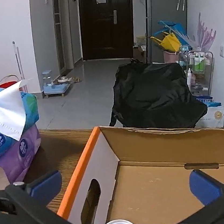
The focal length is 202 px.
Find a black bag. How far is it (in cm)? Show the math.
Position in the image: (154, 96)
Opposite edges: (113, 93), (195, 97)
Size in pixels = sqrt((195 - 113)^2 + (97 - 93)^2) = 82 px
Actual size ≈ 50.8 cm
Depth = focal length * actual size / size in pixels = 202 * 50.8 / 82 = 125.1 cm
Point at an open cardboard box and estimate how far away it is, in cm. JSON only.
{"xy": [181, 147], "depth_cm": 28.7}
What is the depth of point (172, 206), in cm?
23.9
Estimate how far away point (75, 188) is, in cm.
18.5
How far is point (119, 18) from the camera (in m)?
3.932
